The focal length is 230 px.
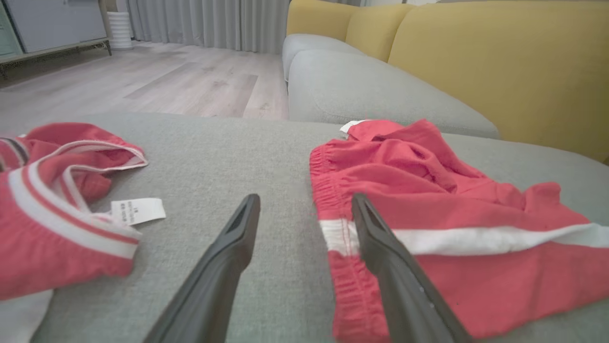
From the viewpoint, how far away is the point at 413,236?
145 millimetres

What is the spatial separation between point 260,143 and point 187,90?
1613 mm

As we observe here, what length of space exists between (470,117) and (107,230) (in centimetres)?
80.3

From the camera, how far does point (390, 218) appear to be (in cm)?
14.4

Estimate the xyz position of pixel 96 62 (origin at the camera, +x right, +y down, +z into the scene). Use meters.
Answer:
(-1.797, -1.034, 1.916)

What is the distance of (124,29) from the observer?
237.6 cm

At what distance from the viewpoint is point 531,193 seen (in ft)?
0.735

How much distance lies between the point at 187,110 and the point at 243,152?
123.6cm

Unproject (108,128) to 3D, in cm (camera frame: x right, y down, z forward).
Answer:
(-26.2, -7.1, 30.1)

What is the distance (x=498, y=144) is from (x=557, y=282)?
0.326m

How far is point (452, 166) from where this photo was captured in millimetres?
248

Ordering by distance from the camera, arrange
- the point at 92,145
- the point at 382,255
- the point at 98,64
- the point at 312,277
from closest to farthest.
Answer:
the point at 382,255
the point at 312,277
the point at 92,145
the point at 98,64

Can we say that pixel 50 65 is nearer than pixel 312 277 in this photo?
No

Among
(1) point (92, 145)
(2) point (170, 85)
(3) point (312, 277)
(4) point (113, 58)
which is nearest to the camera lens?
(3) point (312, 277)

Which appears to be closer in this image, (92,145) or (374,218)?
(374,218)

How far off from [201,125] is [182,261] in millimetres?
232

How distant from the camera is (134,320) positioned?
12.5cm

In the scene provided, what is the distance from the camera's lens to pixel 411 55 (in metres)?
1.212

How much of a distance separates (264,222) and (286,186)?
1.99 inches

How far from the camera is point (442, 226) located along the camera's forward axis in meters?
0.154

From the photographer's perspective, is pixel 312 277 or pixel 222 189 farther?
pixel 222 189

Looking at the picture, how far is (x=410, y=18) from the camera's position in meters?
1.256

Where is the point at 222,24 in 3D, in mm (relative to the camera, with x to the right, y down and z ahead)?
(-1084, -2099, 3025)
